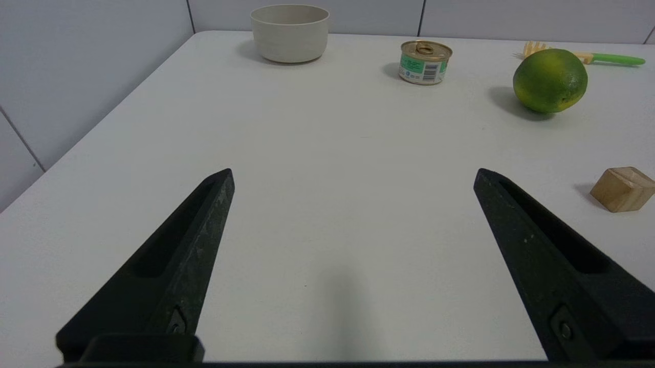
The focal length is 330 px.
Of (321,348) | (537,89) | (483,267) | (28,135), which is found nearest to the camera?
(321,348)

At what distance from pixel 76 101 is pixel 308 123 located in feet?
0.772

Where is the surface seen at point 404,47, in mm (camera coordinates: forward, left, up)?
(436, -103, 184)

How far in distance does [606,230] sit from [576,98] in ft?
0.551

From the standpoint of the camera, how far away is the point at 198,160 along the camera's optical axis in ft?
0.978

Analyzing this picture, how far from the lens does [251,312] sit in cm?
19.0

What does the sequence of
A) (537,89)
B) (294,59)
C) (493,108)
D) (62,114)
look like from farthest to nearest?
(294,59) → (493,108) → (537,89) → (62,114)

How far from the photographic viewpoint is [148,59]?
0.454 meters

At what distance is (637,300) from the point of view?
0.069 m

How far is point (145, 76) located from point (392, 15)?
409mm

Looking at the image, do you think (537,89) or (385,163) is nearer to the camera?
(385,163)

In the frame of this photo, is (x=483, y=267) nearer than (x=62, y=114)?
Yes

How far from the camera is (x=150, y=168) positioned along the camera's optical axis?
11.34 inches

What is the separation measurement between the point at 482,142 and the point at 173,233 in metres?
0.318

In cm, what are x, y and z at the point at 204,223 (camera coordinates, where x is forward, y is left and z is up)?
(9.2, 3.4, -1.0)

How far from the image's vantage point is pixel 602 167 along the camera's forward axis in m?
0.302

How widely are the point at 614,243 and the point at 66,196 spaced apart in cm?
41.5

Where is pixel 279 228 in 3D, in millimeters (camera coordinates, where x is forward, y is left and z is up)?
(238, 34, -31)

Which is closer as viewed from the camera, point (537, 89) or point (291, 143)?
point (291, 143)

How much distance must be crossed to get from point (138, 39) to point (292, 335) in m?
0.433

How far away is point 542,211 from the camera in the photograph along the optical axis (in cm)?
9.5

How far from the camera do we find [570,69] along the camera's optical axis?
33.5 centimetres

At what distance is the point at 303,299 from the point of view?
0.196 m
